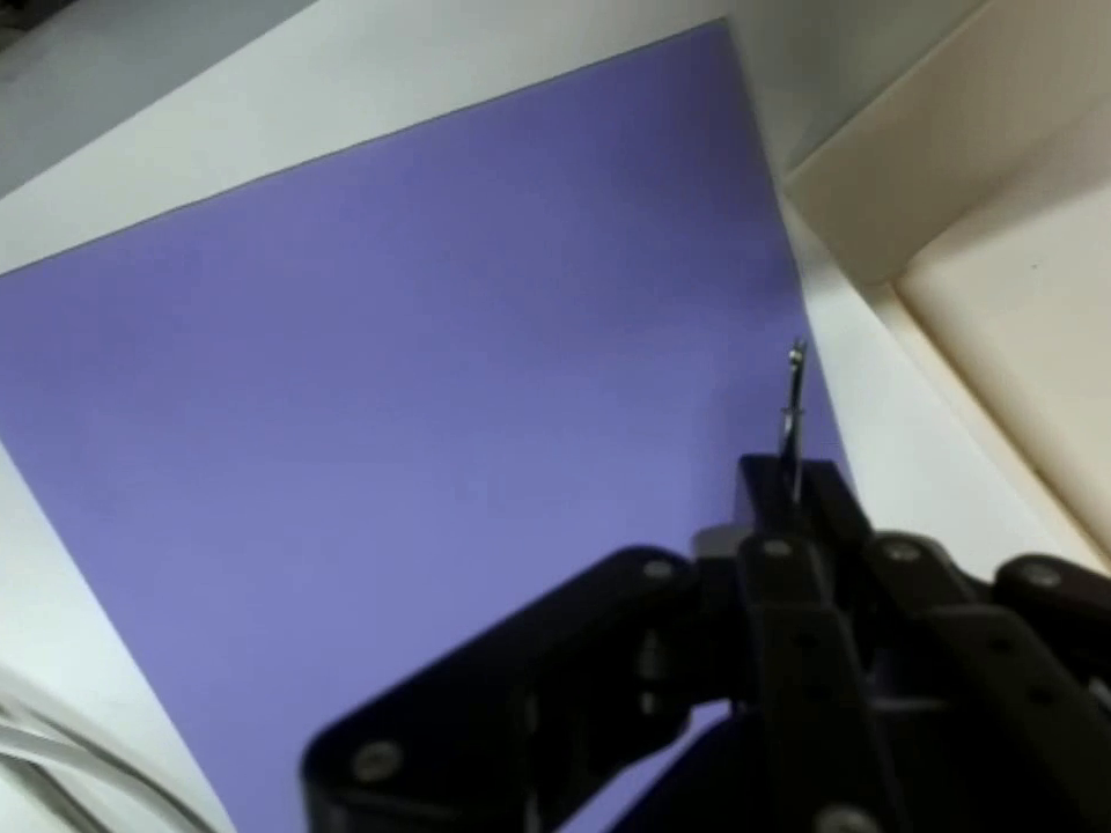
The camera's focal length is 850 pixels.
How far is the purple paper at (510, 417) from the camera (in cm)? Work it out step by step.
Actual size ~ 25.8 cm
Edges: (87, 578), (802, 307)
Size in pixels = sqrt((802 - 87)**2 + (578 - 307)**2) = 765 px
Depth = focal length * actual size / size in pixels = 850 * 25.8 / 765 = 28.7 cm
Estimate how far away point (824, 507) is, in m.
0.147
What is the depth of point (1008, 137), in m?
0.204
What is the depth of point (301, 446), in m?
0.274
